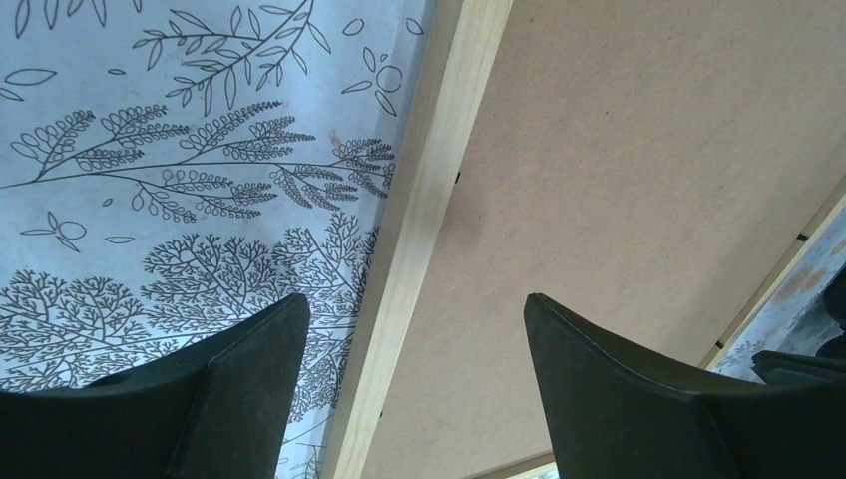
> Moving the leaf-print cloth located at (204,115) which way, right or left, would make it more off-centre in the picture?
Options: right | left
left
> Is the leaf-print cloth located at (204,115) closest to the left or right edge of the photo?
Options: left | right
left
